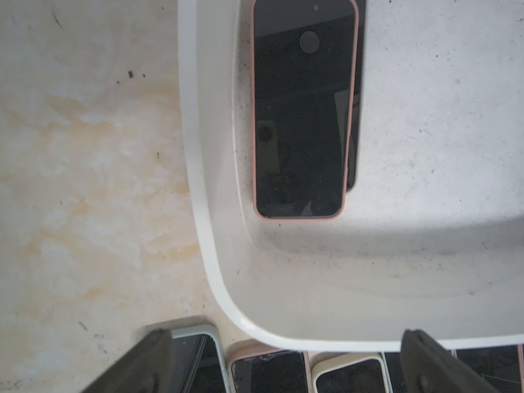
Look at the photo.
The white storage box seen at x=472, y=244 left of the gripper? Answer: no
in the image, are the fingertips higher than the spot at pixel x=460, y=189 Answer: no
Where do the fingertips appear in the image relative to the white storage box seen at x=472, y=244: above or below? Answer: below
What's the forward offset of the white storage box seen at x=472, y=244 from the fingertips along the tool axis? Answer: roughly 12.5 cm
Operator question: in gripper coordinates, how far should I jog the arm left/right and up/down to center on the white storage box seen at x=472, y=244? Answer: right 18.3 cm, down 5.5 cm
